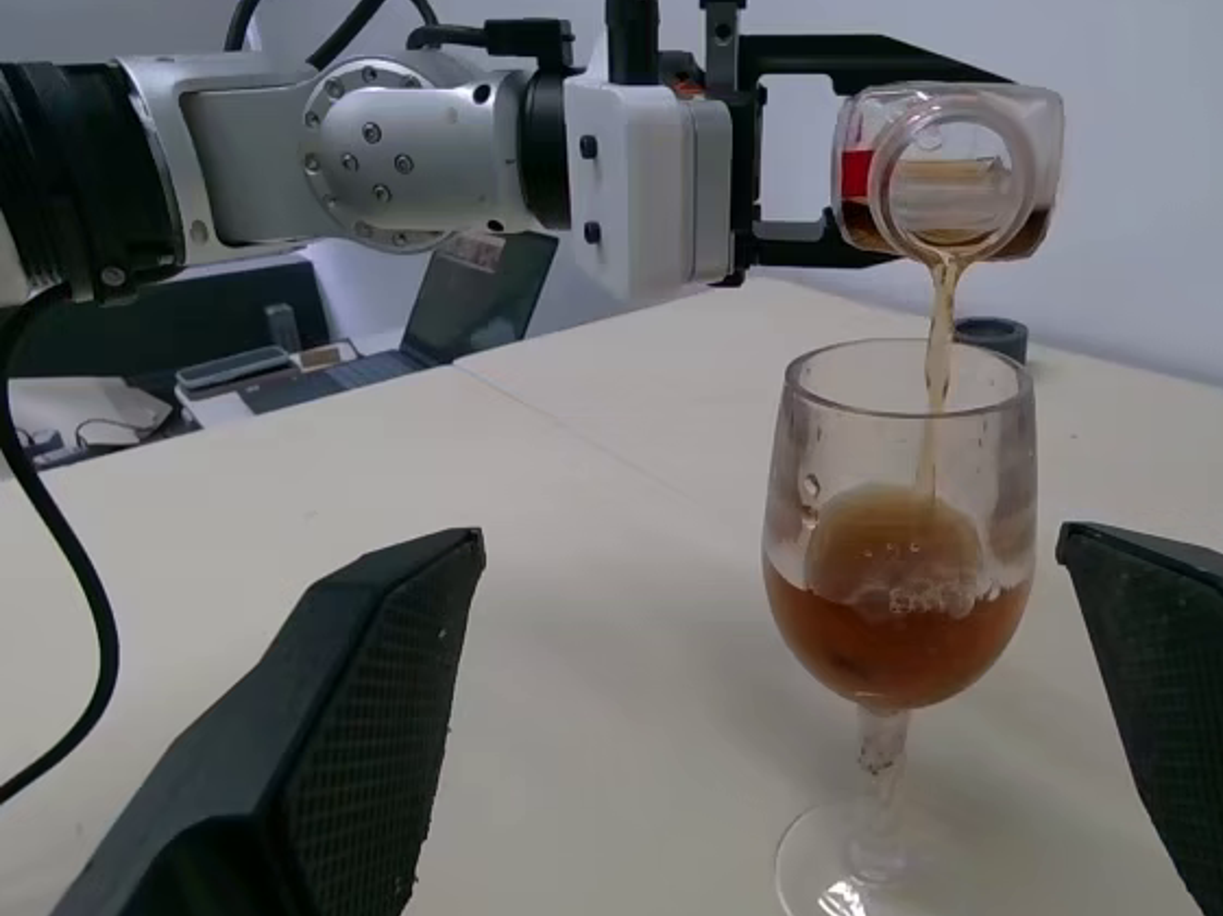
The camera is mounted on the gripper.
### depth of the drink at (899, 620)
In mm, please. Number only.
209

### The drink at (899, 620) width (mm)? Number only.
58

